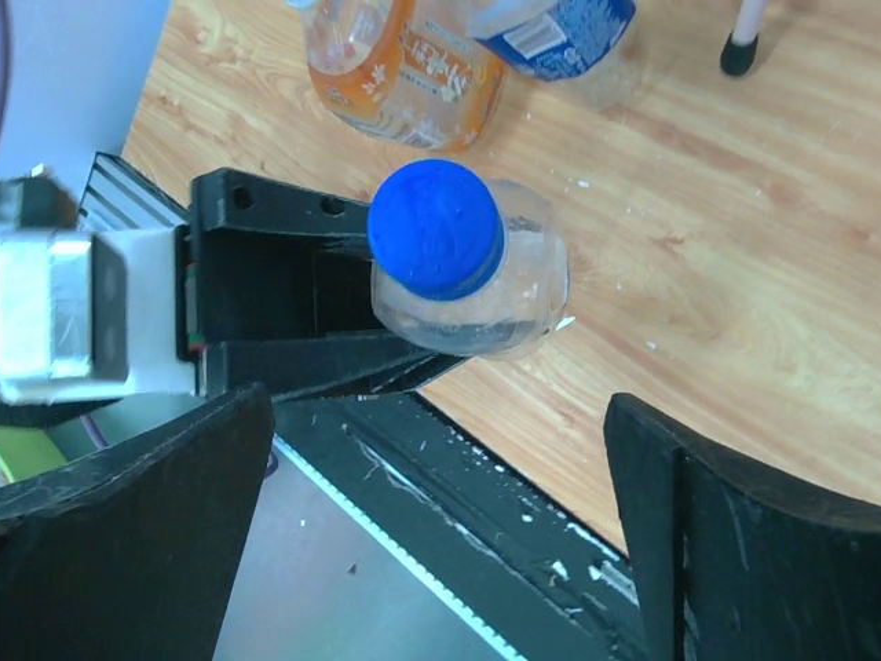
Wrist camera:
The bottle located at column 406, row 79 lies to the gripper's left.
The camera is separated from the bottle located at column 406, row 79 by 37 cm.
To be level with the blue cap located at column 434, row 221, the gripper must still advance 2 cm.
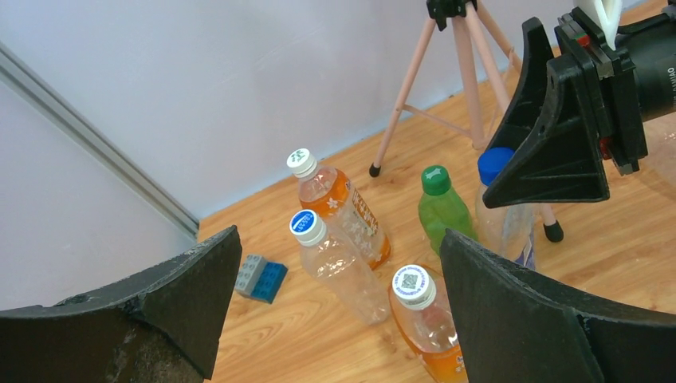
The green bottle located at column 442, row 207 lies to the gripper's right.
The camera is separated from the cap located at column 414, row 286 by 26 cm.
To be level with the green bottle located at column 442, row 207, the gripper must still advance 16 cm.
